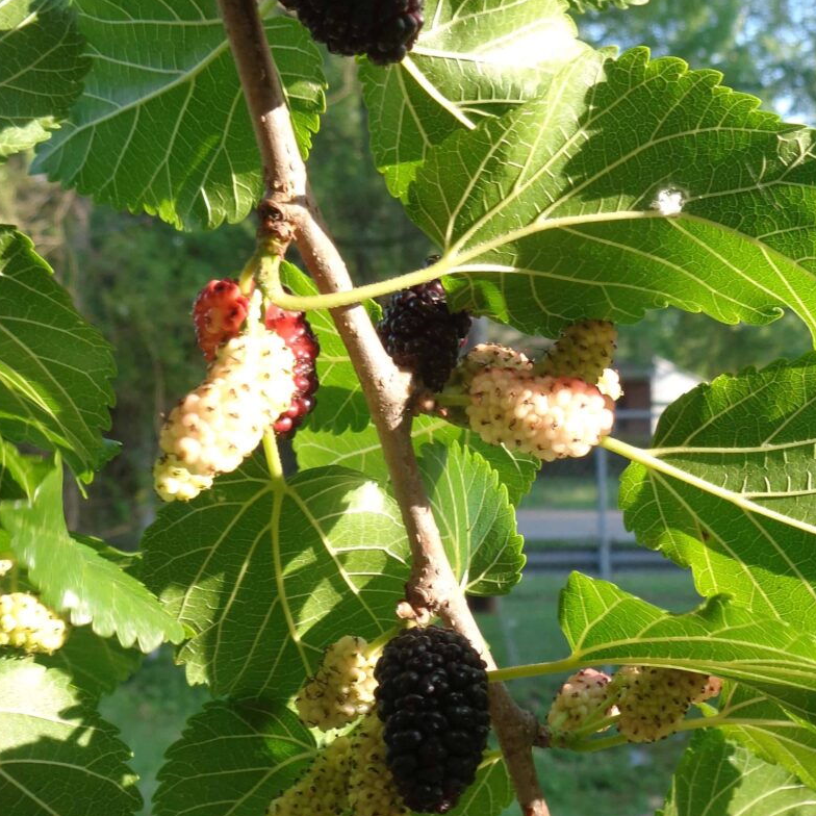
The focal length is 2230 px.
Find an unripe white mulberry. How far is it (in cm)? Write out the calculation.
Pixel: (229, 409)
Edge pixels: (159, 492), (284, 340)
Apparent size = sqrt((284 - 159)**2 + (492 - 340)**2) = 197 px
True size ~ 2.6 cm
Distance = focal length * true size / apparent size = 2230 * 2.6 / 197 = 29.4 cm
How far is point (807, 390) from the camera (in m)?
0.33
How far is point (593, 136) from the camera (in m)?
0.32
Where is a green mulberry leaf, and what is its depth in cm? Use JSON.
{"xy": [660, 212], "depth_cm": 31.9}
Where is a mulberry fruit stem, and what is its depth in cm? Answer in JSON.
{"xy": [335, 288], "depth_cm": 32.1}
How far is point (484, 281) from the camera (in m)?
0.34
